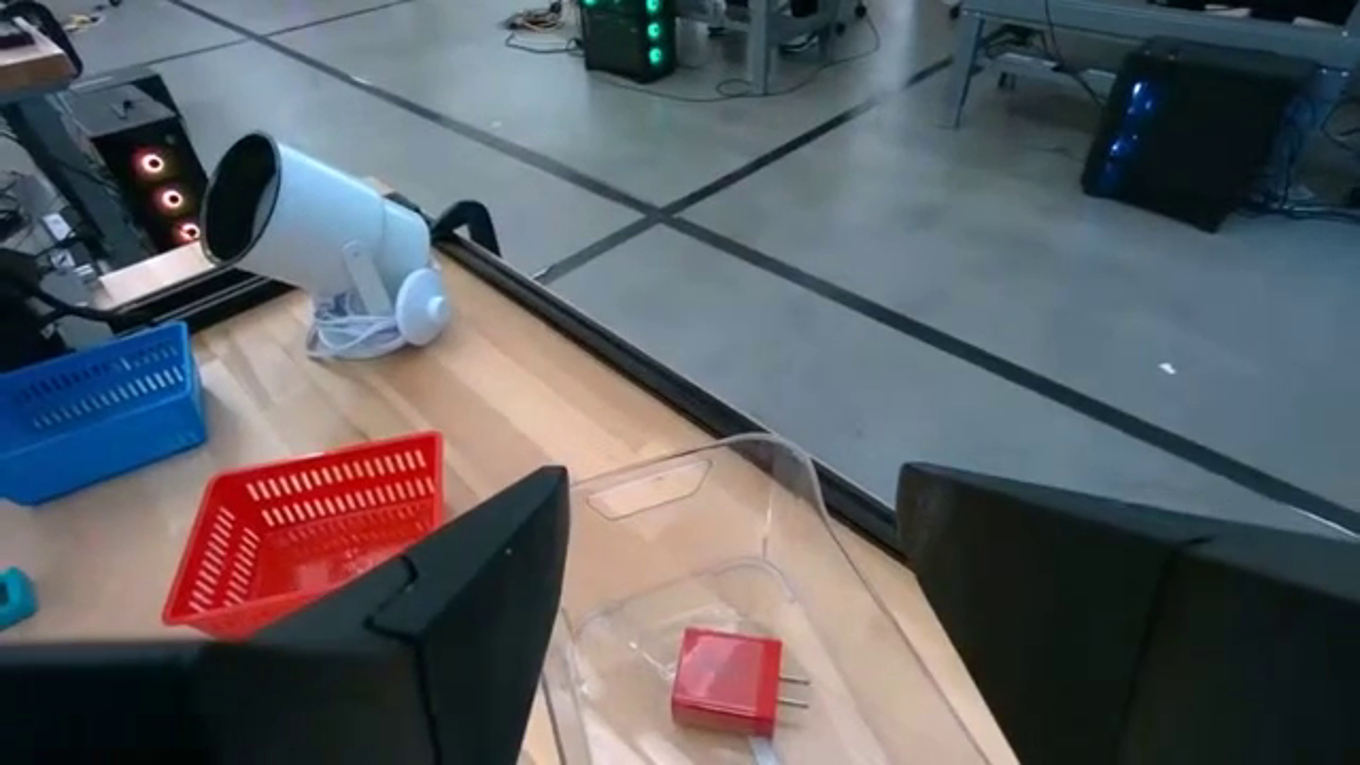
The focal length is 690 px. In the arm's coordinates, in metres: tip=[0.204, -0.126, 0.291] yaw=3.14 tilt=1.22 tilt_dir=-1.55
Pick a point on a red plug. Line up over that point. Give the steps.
Red plug: at (725, 689)
Spot straight below the gripper: below the picture
Gap right in the picture ≈ -0.001 m
Gap up in the picture ≈ 0.100 m
Picture right, in the arm's axes = (cos(yaw), sin(yaw)) = (cos(3.14), sin(3.14)) = (-1.000, 0.002)
Picture up, in the arm's axes = (-sin(yaw), cos(yaw)) = (-0.002, -1.000)
Move = gap right · picture right + gap up · picture up = -0.001 · (-1.000, 0.002) + 0.100 · (-0.002, -1.000) = (0.001, -0.100) m
New position = tip + move = (0.204, -0.126) + (0.001, -0.100) = (0.205, -0.226) m
Distance to move = √(0.001² + (-0.100)²) = 0.100 m
Already lined up (within 0.02 m)? 0.100 ≥ 0.02, so no
